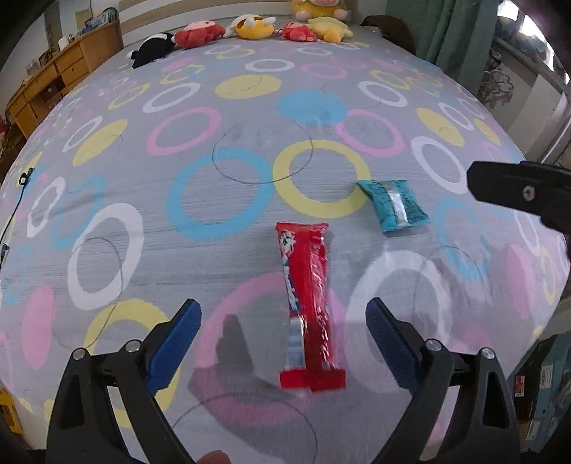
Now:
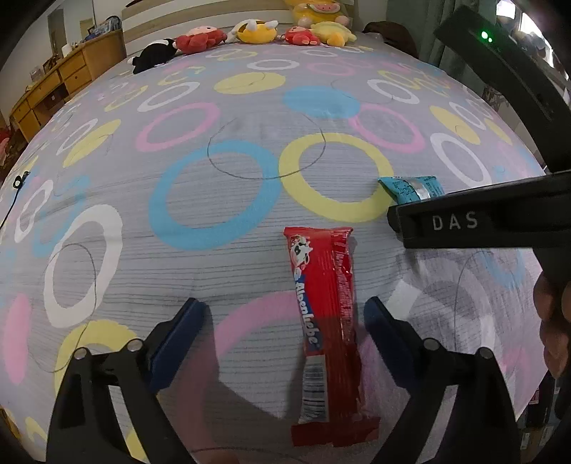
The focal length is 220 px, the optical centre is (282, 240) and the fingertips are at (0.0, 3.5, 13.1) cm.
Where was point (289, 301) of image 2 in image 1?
[279, 279]
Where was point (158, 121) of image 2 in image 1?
[165, 124]
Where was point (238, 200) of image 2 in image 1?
[240, 201]
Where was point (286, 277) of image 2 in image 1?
[277, 261]
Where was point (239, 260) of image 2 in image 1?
[241, 248]
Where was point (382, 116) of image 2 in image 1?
[367, 121]
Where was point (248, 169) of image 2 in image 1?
[247, 174]
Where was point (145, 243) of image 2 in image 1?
[164, 236]
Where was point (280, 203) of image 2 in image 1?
[273, 204]
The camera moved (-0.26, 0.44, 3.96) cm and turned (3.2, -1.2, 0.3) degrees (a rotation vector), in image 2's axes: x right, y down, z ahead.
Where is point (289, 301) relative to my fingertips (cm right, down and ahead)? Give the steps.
Match in image 1: (279, 279)
Lens distortion: small
Without the rotation = (279, 279) rotated by (-3.2, 1.2, -0.3) degrees = (284, 292)
Parallax in y = 292 - 301 = -9 px, too small to triangulate
Estimated depth: about 11.0 cm
Right of the camera: about 0.4 cm
Down from the camera: about 3.2 cm
From the fingertips = (right, down, depth) - fingertips = (0.4, 3.2, 11.0) - (0.0, 3.5, 13.1) = (0.4, -0.3, -2.1) cm
Would closing now pinch that exact spot? yes
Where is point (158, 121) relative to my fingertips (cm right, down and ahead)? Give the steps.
Match in image 1: (165, 124)
Lens distortion: too large to triangulate
Estimated depth: about 21.3 cm
Right of the camera: about -15.6 cm
Down from the camera: about -14.8 cm
From the fingertips = (right, down, depth) - fingertips = (-15.6, -14.8, 21.3) - (0.0, 3.5, 13.1) = (-15.6, -18.3, 8.2) cm
Would closing now pinch that exact spot? no
